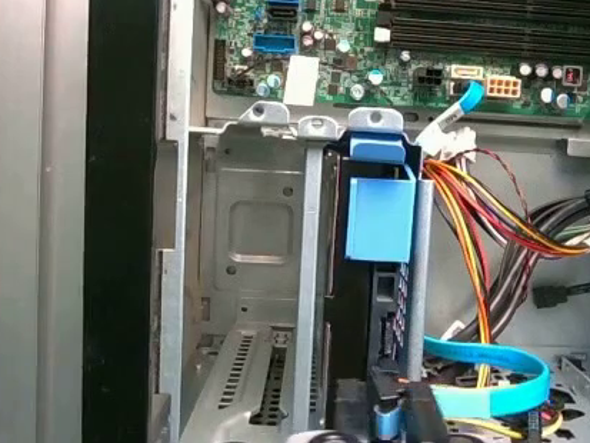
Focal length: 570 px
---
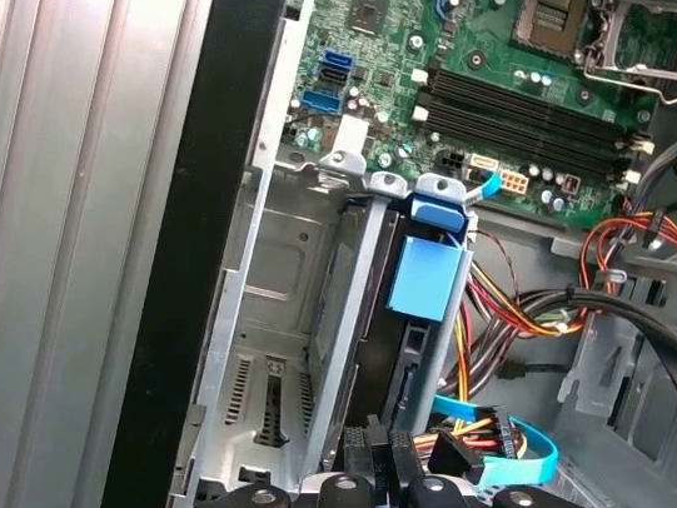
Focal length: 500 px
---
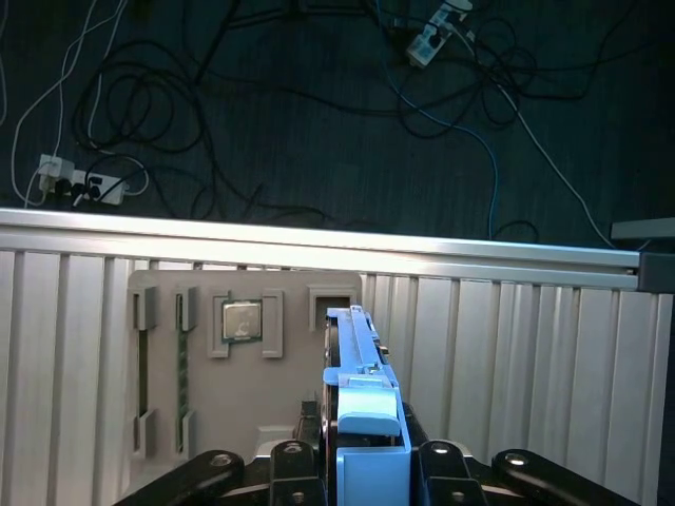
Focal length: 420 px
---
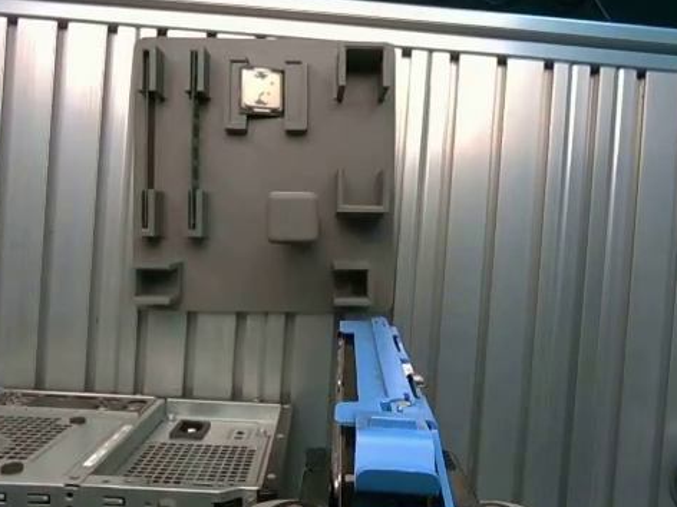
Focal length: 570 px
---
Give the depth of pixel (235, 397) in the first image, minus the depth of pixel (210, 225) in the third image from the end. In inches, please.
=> 4.0 in
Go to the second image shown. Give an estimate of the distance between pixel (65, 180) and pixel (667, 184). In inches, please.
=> ~15.4 in
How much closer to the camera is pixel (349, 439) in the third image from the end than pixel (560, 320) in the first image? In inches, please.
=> 7.8 in
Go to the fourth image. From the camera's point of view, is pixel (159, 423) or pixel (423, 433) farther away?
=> pixel (159, 423)
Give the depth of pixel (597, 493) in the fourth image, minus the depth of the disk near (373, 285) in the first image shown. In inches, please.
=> 11.1 in
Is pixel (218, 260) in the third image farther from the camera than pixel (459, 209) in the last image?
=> no
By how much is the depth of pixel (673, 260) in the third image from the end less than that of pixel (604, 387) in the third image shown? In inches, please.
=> 4.3 in
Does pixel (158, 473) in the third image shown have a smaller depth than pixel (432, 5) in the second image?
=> no
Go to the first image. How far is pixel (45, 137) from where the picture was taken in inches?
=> ~13.3 in
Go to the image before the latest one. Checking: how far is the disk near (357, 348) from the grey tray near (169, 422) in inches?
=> ~11.1 in
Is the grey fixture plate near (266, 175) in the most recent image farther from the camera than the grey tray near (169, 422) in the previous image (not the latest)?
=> yes
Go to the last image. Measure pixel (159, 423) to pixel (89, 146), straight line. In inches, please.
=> ~8.8 in
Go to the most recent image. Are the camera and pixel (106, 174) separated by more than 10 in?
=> yes
